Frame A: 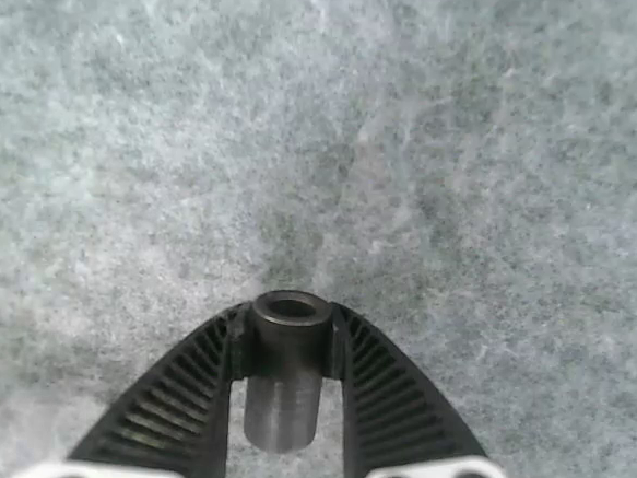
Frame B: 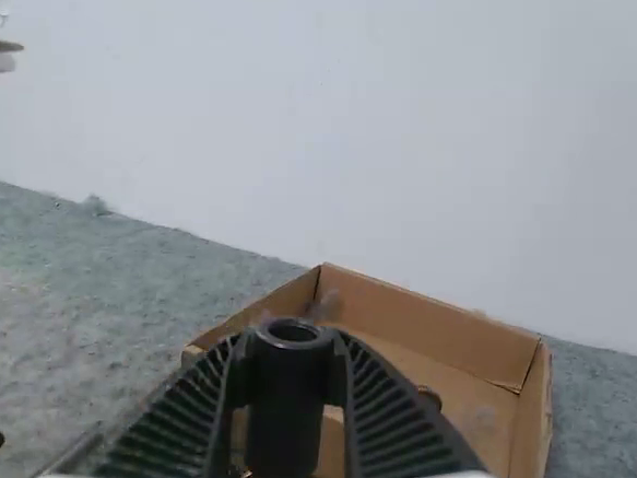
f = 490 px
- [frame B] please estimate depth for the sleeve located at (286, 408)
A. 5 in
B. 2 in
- A.
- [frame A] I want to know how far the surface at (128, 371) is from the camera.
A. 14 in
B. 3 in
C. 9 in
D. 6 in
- D.
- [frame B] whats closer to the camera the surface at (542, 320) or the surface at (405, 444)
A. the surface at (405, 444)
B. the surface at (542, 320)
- A.
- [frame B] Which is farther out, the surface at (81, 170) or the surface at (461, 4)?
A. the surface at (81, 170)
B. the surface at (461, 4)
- A.
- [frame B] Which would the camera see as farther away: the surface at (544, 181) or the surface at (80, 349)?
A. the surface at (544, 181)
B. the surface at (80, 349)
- A.
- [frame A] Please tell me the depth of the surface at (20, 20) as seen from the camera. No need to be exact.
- 5 in.
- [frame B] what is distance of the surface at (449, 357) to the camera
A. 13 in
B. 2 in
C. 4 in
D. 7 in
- A.
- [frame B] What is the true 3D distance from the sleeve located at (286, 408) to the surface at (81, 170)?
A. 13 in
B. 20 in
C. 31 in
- B.
